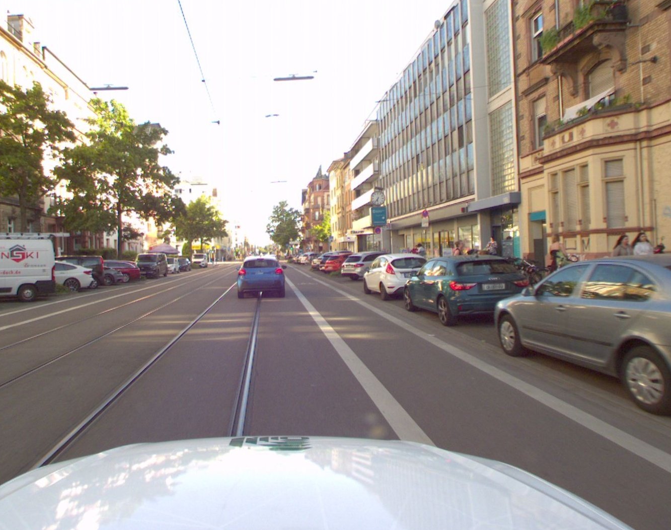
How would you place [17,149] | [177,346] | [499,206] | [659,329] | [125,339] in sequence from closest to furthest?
[659,329] → [177,346] → [125,339] → [17,149] → [499,206]

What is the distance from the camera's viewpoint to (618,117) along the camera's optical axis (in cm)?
1757

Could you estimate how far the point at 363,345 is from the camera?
8094 millimetres

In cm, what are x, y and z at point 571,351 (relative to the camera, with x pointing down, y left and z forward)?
(100, -270, 629)

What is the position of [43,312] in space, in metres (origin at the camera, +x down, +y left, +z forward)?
(1.40, 8.69, 13.34)

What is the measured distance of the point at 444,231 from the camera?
3764 cm

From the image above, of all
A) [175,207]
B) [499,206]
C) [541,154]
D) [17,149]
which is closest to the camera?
[17,149]

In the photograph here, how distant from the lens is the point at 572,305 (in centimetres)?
612

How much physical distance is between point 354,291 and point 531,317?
483 inches

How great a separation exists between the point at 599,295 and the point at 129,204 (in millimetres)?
29921

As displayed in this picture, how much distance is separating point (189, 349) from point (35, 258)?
13.1 metres

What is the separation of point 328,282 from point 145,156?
16.2 meters

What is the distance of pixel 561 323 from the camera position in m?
6.33

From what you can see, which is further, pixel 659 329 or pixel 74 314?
pixel 74 314

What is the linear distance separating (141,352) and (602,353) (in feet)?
20.0

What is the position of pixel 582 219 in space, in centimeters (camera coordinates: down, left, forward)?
(-162, -853, 1886)

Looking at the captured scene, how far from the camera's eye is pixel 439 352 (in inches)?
302

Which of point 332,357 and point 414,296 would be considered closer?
point 332,357

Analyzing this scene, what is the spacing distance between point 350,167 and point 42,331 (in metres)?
59.9

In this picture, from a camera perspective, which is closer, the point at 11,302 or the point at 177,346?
the point at 177,346

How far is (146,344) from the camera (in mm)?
8162

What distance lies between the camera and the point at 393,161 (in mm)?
48568

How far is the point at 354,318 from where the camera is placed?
11.4m
